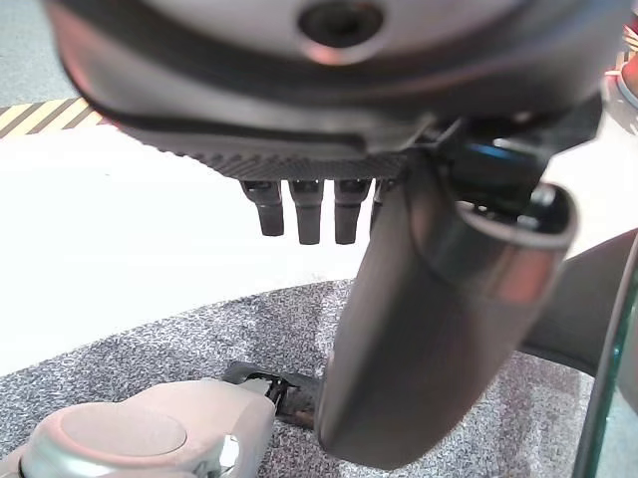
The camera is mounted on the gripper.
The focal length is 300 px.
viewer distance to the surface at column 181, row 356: 45.3 centimeters.
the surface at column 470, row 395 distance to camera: 6.5 centimeters.
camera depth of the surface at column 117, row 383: 42.6 centimeters.
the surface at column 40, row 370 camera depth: 41.0 centimeters.
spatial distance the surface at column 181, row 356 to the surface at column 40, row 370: 18.2 centimeters.
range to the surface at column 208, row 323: 47.1 centimeters.
